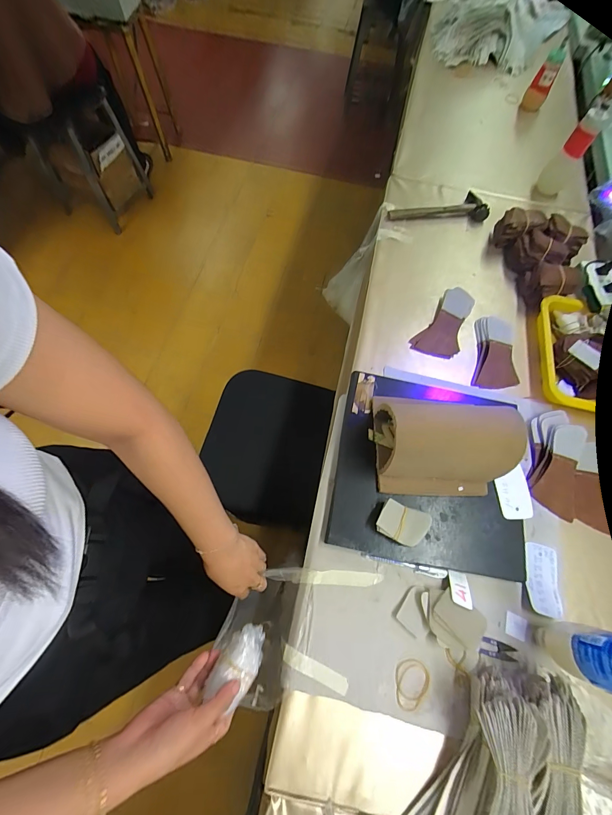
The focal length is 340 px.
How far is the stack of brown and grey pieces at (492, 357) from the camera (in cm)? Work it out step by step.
Edges: (494, 316), (494, 390)
Physical size parallel to the image plane: about 14.8 cm
Size in pixels = 390 - 316 = 74 px
Distance = focal length * physical size / size in pixels = 340 * 14.8 / 74 = 68.0 cm
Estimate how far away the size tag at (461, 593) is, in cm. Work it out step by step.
Edges: (455, 572), (463, 608)
Physical size parallel to the image plane: about 5.6 cm
Size in pixels = sqrt((463 - 455)^2 + (608 - 572)^2) = 37 px
Distance = focal length * physical size / size in pixels = 340 * 5.6 / 37 = 51.5 cm
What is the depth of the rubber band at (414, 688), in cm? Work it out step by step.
Edges: (412, 659), (412, 712)
Physical size parallel to the image plane: about 7.3 cm
Size in pixels = 712 - 659 = 53 px
Distance = focal length * physical size / size in pixels = 340 * 7.3 / 53 = 46.8 cm
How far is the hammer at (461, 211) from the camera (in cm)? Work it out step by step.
Edges: (387, 211), (489, 214)
Physical size parallel to the image plane: about 25.1 cm
Size in pixels = sqrt((489 - 387)^2 + (214 - 211)^2) = 102 px
Distance = focal length * physical size / size in pixels = 340 * 25.1 / 102 = 83.7 cm
